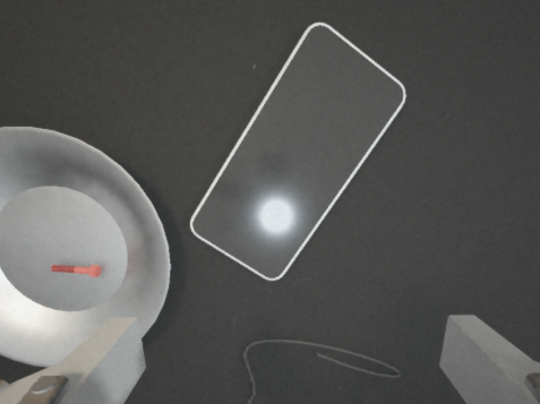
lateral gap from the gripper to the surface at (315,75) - Right by 0.7 inches
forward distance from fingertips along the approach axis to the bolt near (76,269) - 4.4 inches
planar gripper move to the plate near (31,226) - Left by 7.0 inches, then up by 0.3 inches
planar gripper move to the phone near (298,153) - Right by 0.3 inches, then up by 2.3 inches
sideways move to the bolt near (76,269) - Left by 5.8 inches
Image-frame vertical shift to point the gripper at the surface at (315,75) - Up
